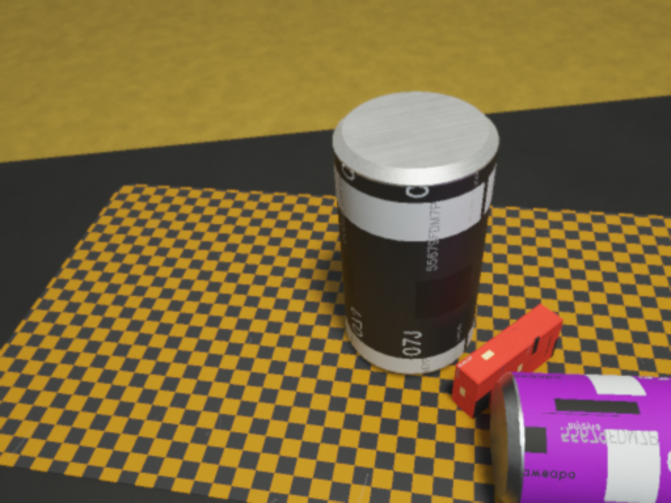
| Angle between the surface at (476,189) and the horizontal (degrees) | 90 |
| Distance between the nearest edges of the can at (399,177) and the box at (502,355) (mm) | 14 |
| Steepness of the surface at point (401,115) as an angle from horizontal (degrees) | 0 |
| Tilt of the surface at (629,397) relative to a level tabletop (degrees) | 9 |
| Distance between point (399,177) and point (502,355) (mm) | 102 |
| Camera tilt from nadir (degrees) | 48 |
